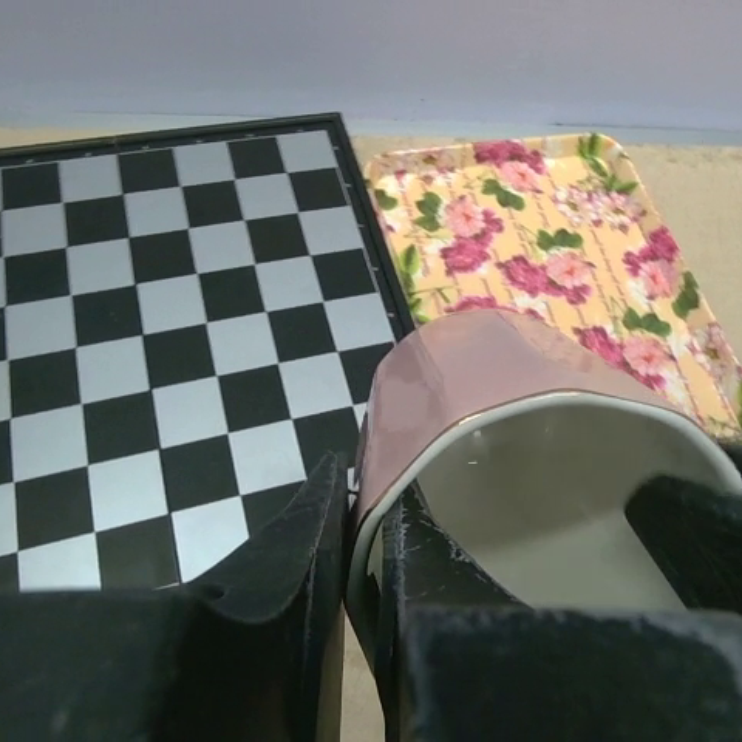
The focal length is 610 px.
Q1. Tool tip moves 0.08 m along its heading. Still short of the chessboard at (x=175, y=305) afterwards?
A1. yep

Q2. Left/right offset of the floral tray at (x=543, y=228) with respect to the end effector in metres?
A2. Close to 0.11 m to the right.

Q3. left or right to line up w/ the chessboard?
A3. Left, I think.

